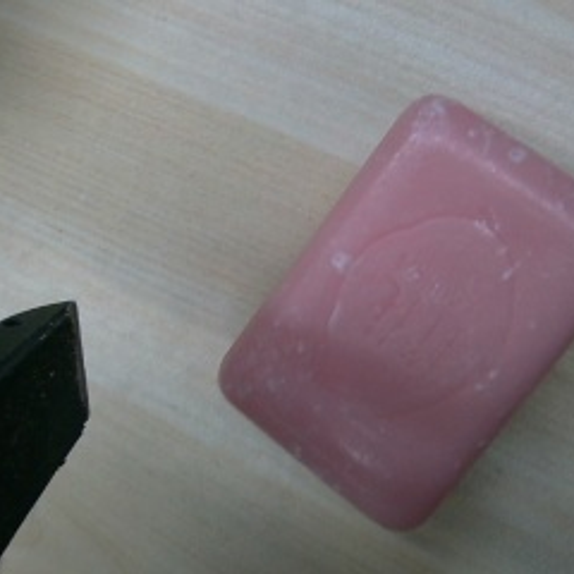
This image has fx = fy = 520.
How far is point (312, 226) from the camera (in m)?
0.133
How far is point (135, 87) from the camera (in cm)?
14.0
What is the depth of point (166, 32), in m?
0.138
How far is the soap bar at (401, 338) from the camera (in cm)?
10.1
